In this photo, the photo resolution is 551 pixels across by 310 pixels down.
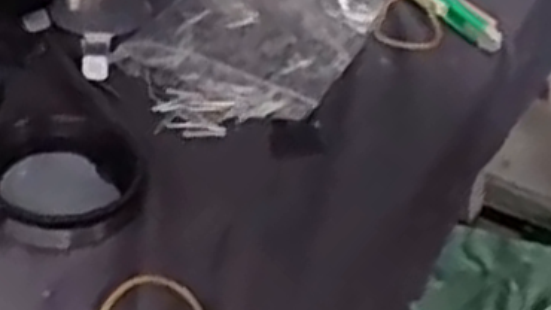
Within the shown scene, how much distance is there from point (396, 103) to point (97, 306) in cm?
19.5

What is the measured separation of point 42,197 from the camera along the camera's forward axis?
53.0 cm

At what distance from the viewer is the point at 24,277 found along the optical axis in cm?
46.6

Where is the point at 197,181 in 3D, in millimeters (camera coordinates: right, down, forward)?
(-36, 12, 510)

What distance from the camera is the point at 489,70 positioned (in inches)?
23.74

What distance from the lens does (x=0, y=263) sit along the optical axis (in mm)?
471

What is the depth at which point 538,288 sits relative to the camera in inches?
33.39

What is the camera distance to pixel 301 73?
575mm

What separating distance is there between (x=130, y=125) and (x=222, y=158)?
5.0 cm

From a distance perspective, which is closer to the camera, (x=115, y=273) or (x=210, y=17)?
(x=115, y=273)

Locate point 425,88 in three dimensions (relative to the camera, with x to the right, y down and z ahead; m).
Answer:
(0.077, -0.034, 0.580)

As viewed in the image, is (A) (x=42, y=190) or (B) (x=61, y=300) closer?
(B) (x=61, y=300)

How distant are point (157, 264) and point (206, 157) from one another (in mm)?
80

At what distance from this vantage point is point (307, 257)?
0.47 metres

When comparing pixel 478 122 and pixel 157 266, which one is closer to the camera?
pixel 157 266

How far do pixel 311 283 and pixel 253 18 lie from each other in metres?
0.18

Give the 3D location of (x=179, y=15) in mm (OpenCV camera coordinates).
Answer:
(-53, -77, 615)

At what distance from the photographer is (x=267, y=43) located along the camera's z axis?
0.58 metres

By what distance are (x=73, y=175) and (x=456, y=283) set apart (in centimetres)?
39.7

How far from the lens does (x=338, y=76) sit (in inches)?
22.81

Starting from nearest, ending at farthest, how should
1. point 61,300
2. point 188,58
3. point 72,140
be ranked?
point 61,300 < point 72,140 < point 188,58

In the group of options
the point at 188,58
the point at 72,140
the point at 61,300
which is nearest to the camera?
the point at 61,300

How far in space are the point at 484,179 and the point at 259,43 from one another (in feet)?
1.49
